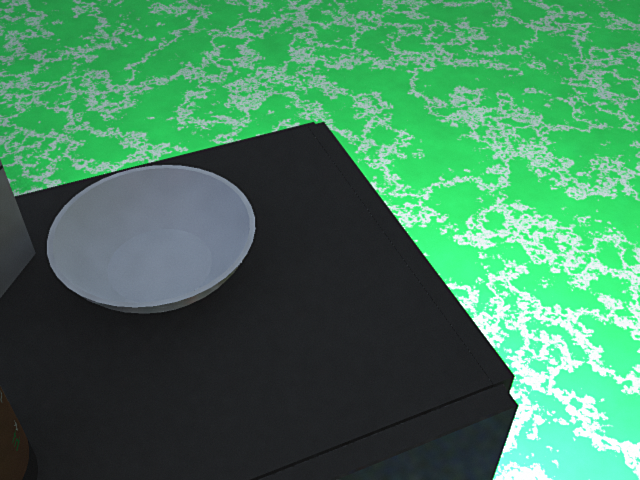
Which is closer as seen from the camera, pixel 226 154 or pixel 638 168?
pixel 226 154

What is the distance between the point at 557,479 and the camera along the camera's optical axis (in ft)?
3.094

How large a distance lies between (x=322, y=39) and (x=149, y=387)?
1480 millimetres

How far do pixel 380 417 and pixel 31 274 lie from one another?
8.41 inches

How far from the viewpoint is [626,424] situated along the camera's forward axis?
1.001 metres

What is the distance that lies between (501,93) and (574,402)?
2.536 feet

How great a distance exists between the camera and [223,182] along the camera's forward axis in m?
0.428

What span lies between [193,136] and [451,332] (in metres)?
1.147

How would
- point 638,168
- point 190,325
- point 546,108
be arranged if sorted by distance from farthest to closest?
point 546,108 → point 638,168 → point 190,325

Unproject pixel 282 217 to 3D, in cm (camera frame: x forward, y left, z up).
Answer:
(45.4, 2.3, 1.4)

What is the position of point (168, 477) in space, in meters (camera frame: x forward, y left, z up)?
(0.330, 0.068, -0.106)

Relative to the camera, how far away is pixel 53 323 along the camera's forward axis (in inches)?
15.48

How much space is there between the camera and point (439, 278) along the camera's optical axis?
16.43 inches

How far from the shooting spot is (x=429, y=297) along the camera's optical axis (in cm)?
40.8

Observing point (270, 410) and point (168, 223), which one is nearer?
point (270, 410)

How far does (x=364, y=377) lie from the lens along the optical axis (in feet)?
1.212

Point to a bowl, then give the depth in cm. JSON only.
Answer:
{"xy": [151, 238], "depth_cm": 43.4}

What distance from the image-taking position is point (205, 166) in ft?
1.605
